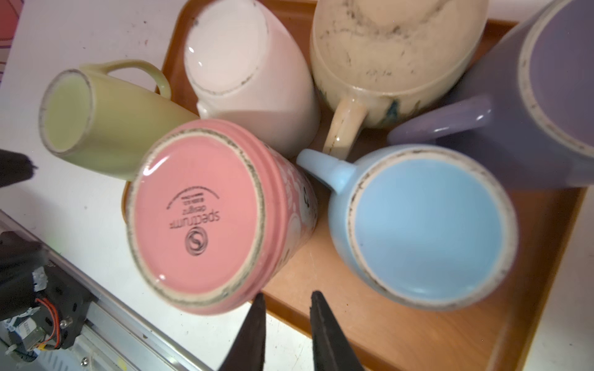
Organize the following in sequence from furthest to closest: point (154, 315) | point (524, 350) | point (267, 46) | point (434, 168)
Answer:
point (154, 315), point (524, 350), point (267, 46), point (434, 168)

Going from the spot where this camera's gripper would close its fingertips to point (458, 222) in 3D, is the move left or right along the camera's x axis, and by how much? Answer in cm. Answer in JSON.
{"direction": "right", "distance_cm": 6.7}

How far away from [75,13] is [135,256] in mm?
434

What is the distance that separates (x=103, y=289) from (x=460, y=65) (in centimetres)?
40.6

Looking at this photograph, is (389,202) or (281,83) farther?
(281,83)

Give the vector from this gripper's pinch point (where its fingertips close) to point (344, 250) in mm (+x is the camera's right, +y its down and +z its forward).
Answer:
(27, -22, 4)

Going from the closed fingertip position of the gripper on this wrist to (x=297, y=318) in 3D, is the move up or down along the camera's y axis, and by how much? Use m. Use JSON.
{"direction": "down", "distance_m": 0.064}

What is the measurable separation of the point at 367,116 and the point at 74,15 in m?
0.47

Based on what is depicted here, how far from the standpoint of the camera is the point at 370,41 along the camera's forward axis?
0.11 m

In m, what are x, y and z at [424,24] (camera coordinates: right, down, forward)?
(0.070, -0.076, 0.106)

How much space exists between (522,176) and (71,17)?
56.1 centimetres

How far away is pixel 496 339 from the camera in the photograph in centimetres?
15.3

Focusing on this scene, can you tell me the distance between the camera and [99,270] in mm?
268

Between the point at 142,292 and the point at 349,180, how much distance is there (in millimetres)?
279

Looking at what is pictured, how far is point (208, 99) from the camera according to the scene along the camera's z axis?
125mm

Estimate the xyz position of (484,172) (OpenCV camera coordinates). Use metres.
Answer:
(0.074, -0.004, 0.078)

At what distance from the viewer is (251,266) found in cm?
8.9

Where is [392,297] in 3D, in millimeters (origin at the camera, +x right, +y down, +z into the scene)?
(44, 43, 86)

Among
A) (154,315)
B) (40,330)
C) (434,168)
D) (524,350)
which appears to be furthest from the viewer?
(40,330)

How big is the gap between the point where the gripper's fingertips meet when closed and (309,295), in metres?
0.11

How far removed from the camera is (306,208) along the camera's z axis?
5.41 inches

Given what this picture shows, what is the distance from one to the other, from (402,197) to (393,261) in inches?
1.00

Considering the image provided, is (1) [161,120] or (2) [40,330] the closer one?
(1) [161,120]

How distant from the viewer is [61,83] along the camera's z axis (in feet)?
0.50

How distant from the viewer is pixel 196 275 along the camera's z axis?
9.6 cm

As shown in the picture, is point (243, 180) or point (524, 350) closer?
point (243, 180)

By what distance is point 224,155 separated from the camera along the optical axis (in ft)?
0.32
